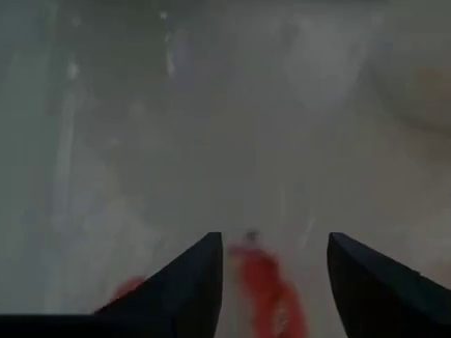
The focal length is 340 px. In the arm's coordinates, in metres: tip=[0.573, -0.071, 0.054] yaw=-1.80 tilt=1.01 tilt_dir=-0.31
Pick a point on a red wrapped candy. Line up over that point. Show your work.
Red wrapped candy: pixel (264, 296)
Spot straight below the gripper: (254, 300)
Error right in the picture ≈ 0.006 m
Error up in the picture ≈ 0.002 m
Picture right, in the arm's axes = (cos(yaw), sin(yaw)) = (cos(-1.80), sin(-1.80)) = (-0.227, -0.974)
Picture up, in the arm's axes = (-sin(yaw), cos(yaw)) = (0.974, -0.227)
Move = error right × picture right + error up × picture up = 0.006 × (-0.227, -0.974) + 0.002 × (0.974, -0.227) = (0.001, -0.006) m
Goal = tip + move = (0.573, -0.071) + (0.001, -0.006) = (0.574, -0.077) m
Distance to move = √(0.001² + (-0.006)²) = 0.006 m
Lined up to begin with (within 0.02 m)? 0.006 < 0.02, so yes
